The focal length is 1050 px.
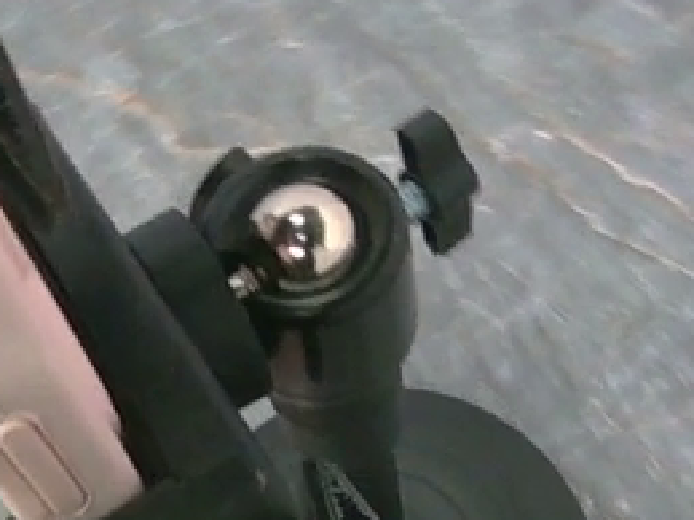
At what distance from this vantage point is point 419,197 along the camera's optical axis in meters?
0.146

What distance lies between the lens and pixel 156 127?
0.386m

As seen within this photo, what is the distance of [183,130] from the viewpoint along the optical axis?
0.384m

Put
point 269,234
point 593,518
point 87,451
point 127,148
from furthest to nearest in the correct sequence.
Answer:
1. point 127,148
2. point 593,518
3. point 269,234
4. point 87,451

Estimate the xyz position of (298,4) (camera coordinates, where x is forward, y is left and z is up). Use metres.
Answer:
(0.417, 0.020, 0.099)

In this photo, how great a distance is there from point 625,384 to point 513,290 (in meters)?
0.045

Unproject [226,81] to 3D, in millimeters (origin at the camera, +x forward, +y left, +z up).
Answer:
(396, 46, 66)

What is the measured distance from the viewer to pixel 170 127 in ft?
1.264

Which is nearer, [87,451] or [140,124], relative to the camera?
[87,451]

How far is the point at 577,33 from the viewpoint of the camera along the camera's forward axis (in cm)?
39.6

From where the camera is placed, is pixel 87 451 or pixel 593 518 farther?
pixel 593 518

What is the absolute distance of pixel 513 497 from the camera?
0.290 m

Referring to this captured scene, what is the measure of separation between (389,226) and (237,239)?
1.9cm

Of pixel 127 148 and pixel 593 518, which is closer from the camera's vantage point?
pixel 593 518

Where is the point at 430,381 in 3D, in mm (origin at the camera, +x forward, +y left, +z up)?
(320, -24, -37)

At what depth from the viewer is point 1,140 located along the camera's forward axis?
0.091m

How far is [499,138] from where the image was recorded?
0.371 metres

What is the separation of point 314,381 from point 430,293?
7.84 inches

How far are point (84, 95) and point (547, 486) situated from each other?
0.226 meters

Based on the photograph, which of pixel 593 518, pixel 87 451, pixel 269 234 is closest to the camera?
pixel 87 451

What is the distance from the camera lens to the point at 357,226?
133mm

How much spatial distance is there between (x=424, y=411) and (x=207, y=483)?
21.2 cm

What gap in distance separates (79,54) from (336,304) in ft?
1.022
